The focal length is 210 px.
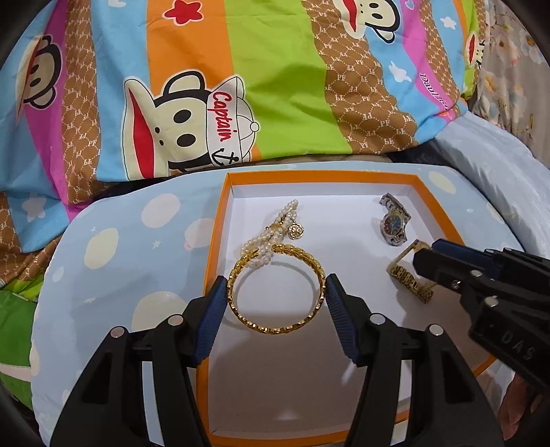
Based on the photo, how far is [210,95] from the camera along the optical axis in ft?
0.87

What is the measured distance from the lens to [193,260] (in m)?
0.16

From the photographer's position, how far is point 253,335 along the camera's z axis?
0.12 metres

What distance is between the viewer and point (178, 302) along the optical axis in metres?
0.14

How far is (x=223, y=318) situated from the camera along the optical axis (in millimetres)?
130

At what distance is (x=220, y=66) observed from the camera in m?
0.25

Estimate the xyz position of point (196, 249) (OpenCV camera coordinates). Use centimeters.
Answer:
(-6.6, 2.2, 16.9)

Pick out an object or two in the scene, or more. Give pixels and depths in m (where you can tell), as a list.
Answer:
- silver watch [394,224]: 0.169 m
- striped cartoon-monkey blanket [241,86]: 0.266 m
- orange tray [220,220]: 0.160 m
- gold bangle [241,311]
- pearl bracelet [275,229]
- light blue spotted cover [120,261]: 0.158 m

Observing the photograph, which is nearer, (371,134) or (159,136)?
(159,136)

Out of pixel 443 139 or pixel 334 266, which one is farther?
pixel 443 139

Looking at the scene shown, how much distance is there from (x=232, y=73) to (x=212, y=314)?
31.8cm

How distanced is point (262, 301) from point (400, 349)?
0.10 metres

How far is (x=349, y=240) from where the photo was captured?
17.4cm

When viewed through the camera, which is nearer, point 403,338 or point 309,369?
point 403,338

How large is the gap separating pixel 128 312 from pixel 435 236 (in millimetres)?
286

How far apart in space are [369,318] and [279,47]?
0.37 meters

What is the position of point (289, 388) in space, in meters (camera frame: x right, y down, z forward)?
(0.009, 0.099, 0.099)

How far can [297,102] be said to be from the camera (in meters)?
0.30
